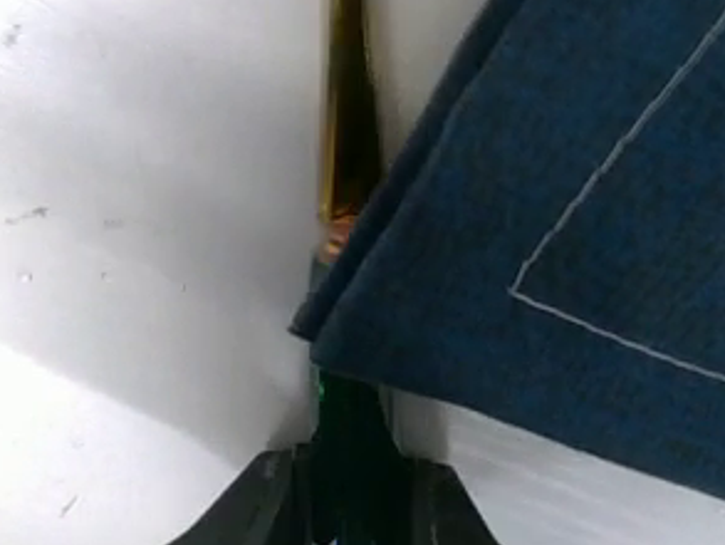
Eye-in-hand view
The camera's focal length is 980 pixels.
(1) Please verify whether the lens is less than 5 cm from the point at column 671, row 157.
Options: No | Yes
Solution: No
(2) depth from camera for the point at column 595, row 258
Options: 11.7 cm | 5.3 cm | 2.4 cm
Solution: 11.7 cm
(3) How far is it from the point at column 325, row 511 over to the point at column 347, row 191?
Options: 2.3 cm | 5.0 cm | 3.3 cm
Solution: 5.0 cm
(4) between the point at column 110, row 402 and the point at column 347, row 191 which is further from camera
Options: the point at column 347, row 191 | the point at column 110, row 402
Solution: the point at column 110, row 402
